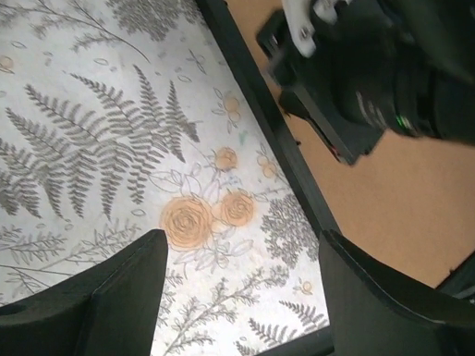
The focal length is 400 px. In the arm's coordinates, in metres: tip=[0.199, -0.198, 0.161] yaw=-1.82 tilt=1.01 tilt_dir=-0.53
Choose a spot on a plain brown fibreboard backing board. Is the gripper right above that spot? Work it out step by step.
Plain brown fibreboard backing board: pixel (423, 198)
Spot straight below the gripper: (161, 225)
Gap right in the image ≈ 0.248 m
Gap up in the image ≈ 0.024 m
Image right, in the arm's axes = (cos(yaw), sin(yaw)) = (cos(-1.82), sin(-1.82)) = (-0.247, -0.969)
Image up, in the arm's axes = (-sin(yaw), cos(yaw)) = (0.969, -0.247)
Move = gap right × image right + gap up × image up = 0.248 × (-0.247, -0.969) + 0.024 × (0.969, -0.247) = (-0.038, -0.246) m
Target = tip + move = (0.199, -0.198) + (-0.038, -0.246) = (0.161, -0.444) m
Length of the move = √((-0.038)² + (-0.246)²) = 0.249 m
Lined up (within 0.02 m)? 0.249 ≥ 0.02, so no
